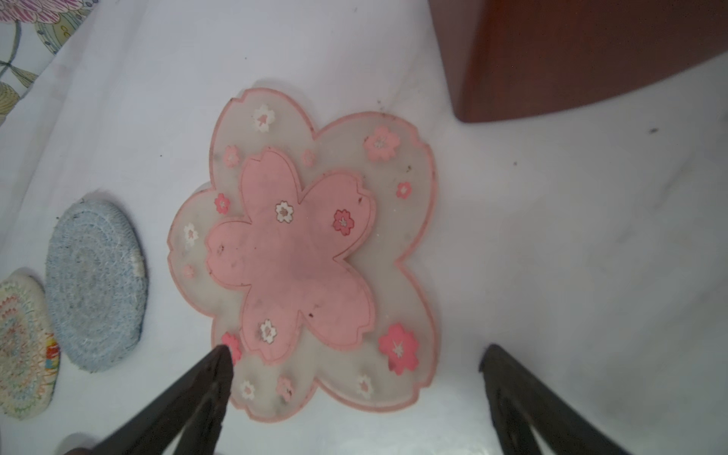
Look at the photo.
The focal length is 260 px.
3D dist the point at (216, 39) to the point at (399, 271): 0.15 meters
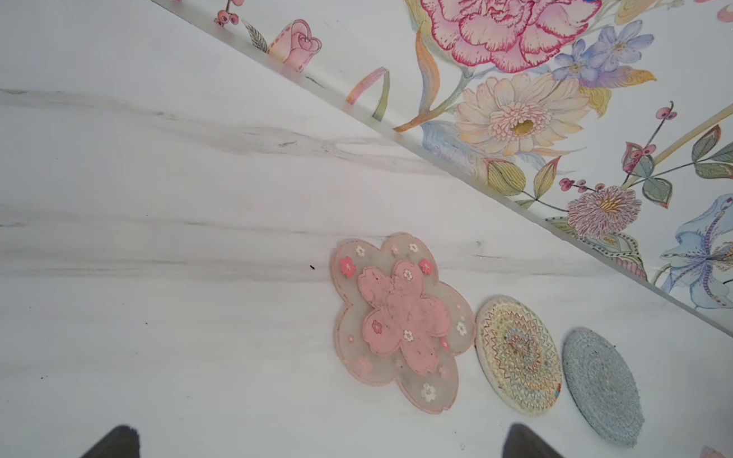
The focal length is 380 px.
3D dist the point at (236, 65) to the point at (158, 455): 0.34 meters
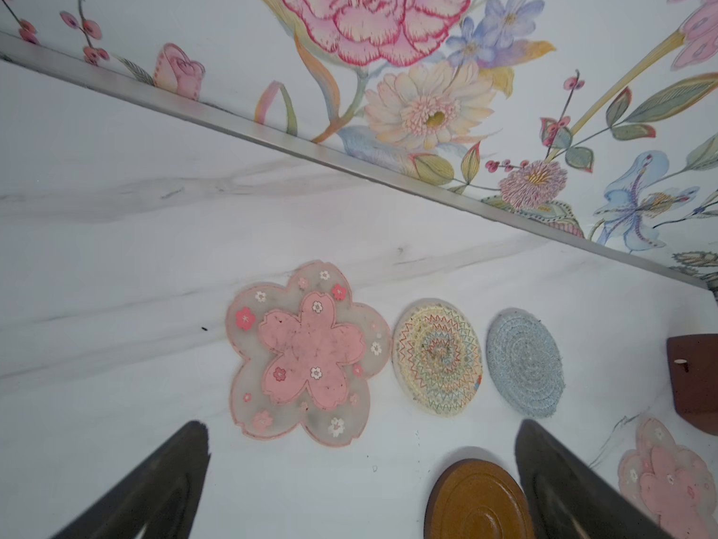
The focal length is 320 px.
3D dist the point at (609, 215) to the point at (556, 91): 0.26 meters
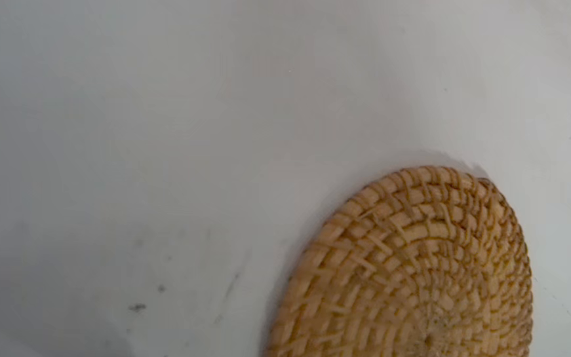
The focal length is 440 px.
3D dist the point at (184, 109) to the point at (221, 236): 0.03 meters
